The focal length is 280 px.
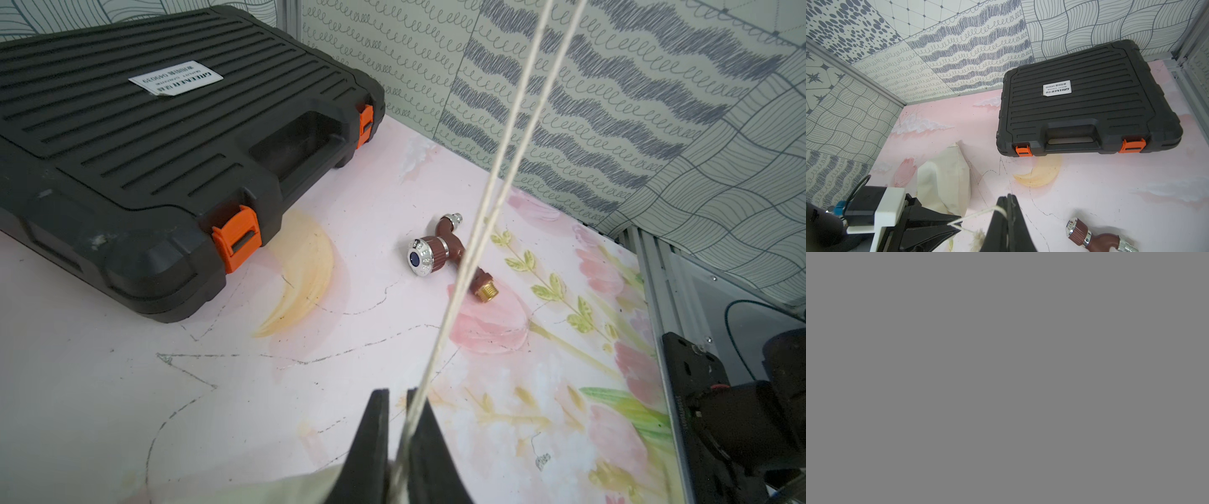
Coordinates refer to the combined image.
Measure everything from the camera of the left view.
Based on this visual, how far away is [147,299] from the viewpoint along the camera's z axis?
0.182 m

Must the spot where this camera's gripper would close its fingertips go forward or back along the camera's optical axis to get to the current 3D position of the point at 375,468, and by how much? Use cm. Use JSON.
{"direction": "back", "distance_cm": 3.2}

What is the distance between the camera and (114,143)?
0.697 ft

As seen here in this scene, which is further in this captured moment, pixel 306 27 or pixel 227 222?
pixel 306 27

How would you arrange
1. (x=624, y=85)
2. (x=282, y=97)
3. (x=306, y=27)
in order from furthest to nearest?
(x=306, y=27), (x=624, y=85), (x=282, y=97)

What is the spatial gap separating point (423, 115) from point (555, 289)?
384mm

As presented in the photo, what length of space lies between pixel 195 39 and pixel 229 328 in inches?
12.66

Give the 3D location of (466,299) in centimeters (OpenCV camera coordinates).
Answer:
(7.7, 5.6, 31.8)

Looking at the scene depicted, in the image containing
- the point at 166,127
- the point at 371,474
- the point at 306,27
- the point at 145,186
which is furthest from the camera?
the point at 306,27

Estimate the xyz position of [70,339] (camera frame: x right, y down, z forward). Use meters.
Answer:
(-0.234, 0.063, 0.202)

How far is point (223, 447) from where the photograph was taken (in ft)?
0.625

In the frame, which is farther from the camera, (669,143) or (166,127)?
(669,143)

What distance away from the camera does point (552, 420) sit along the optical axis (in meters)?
0.263

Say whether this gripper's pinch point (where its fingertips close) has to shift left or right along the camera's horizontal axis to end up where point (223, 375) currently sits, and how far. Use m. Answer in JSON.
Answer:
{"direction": "left", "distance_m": 0.132}

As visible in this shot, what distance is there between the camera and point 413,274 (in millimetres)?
317

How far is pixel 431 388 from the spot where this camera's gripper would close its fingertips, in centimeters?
17.2

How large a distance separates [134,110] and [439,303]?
0.324 meters

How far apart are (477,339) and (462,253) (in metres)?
0.093

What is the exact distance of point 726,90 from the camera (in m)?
0.365

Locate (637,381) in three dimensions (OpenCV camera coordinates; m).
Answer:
(0.268, 0.142, 0.315)

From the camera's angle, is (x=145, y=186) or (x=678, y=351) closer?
(x=145, y=186)

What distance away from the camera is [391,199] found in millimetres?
381

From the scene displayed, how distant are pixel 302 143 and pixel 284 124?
0.044m

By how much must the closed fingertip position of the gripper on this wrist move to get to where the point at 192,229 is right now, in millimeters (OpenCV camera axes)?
(-139, -61, 96)

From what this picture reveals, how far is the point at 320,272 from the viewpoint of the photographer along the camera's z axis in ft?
0.941

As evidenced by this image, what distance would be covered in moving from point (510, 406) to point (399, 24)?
55.0 centimetres

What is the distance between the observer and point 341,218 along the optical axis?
0.337 metres
